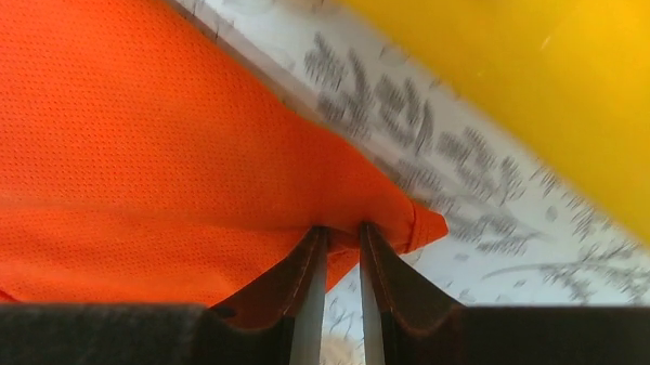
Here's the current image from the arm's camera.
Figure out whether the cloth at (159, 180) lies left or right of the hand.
left
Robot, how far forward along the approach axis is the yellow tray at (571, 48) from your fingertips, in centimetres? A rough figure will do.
around 3 cm
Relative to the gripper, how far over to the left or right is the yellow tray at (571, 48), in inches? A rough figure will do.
right by 3 in
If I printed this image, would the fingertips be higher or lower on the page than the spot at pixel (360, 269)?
higher
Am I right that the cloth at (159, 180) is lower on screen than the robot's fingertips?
no
